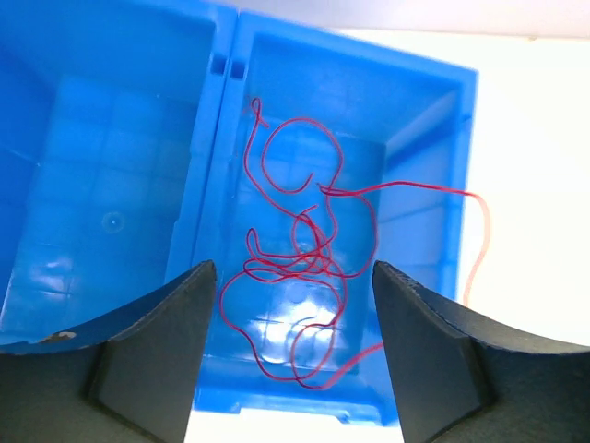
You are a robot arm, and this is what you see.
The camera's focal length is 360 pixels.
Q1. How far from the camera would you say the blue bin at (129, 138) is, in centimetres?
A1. approximately 28.9 centimetres

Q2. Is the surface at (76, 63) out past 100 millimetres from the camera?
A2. yep

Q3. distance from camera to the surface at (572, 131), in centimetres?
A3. approximately 36.3 centimetres

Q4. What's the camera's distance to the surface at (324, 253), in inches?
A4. approximately 12.0 inches

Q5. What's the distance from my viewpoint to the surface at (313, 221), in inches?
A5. approximately 12.1 inches

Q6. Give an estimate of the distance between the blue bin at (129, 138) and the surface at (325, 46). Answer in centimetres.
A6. approximately 17.5 centimetres

